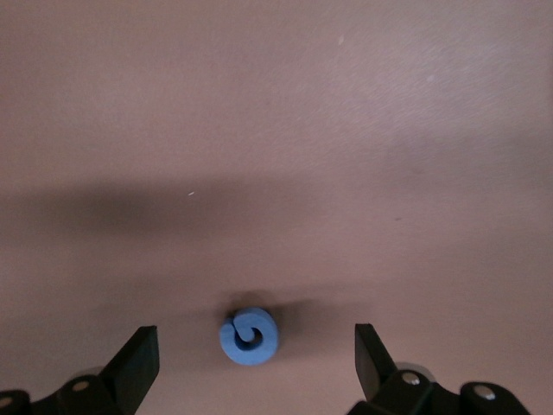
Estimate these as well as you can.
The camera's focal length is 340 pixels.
How much distance separates the camera from pixel x=141, y=317?
approx. 19.1 cm
Distance from camera to pixel x=239, y=287: does it exceed 10 cm?
yes
Would you say pixel x=64, y=212 sits under 34 cm away from the camera?
yes
Report the point-to-point distance between pixel x=239, y=287 and pixel x=66, y=195.
approx. 10.6 cm
What's the depth to pixel x=153, y=192?
approx. 17.8 cm
Compute the norm of the vector from pixel x=406, y=188 to pixel x=141, y=317.
approx. 16.4 cm
